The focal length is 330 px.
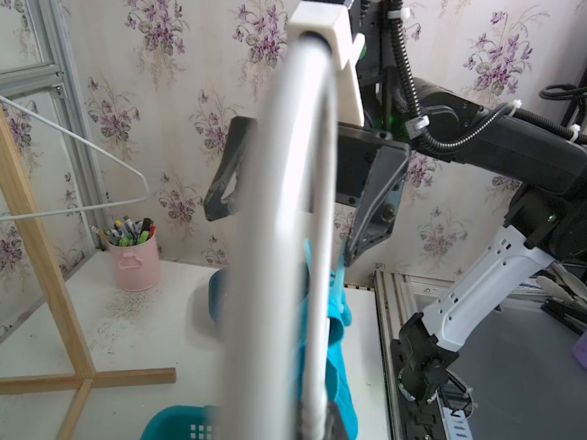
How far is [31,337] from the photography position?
2.093ft

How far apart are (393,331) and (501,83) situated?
0.522 meters

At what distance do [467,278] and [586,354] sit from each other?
43.2 centimetres

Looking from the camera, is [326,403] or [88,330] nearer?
[326,403]

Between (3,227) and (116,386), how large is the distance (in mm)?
366

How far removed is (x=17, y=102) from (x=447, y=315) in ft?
2.770

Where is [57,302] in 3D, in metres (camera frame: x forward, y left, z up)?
(0.475, 0.325, -0.109)

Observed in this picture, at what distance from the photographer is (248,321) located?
0.048 meters

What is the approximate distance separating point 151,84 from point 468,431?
87.5 centimetres

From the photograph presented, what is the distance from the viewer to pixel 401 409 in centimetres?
55.1

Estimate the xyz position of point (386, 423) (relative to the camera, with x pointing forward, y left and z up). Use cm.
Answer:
(53.8, -16.1, -32.7)

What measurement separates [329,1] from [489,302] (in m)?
0.442

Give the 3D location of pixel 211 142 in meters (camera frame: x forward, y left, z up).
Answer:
(0.768, 0.183, 0.165)

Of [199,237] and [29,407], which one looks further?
[199,237]

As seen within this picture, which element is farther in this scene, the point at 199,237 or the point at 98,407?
the point at 199,237

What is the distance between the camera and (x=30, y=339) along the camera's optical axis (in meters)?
0.633

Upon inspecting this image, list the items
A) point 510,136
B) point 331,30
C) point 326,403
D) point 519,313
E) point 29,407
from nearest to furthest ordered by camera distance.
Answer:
point 326,403, point 331,30, point 510,136, point 29,407, point 519,313

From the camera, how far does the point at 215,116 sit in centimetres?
74.0

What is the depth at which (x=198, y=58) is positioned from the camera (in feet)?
2.263

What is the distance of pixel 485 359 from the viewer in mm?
651

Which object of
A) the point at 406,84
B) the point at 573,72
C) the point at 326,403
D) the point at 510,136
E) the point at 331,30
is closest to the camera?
the point at 326,403

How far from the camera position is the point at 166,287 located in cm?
76.6

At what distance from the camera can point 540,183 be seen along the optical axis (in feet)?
1.135
